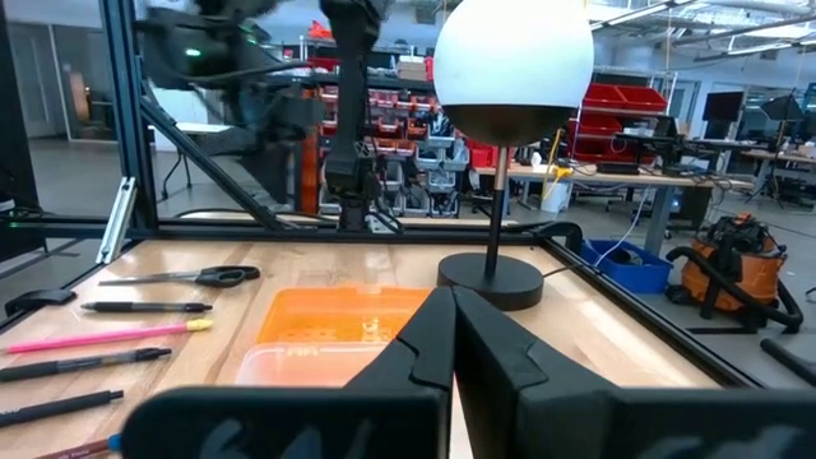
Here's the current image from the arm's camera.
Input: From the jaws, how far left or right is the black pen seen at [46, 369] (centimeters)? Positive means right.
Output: -32.3
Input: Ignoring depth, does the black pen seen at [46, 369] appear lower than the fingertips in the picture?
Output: yes
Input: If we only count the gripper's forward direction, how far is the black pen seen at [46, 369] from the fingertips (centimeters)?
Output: 19.2
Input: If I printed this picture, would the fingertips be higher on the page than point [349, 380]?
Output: yes
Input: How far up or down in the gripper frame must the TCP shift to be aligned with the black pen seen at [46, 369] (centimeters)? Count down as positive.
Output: 17.9
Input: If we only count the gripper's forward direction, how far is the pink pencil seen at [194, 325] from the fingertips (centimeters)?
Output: 27.6
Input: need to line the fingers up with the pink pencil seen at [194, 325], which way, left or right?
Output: left
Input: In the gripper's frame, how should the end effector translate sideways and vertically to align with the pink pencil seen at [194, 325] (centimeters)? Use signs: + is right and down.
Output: -23.9, 19.0
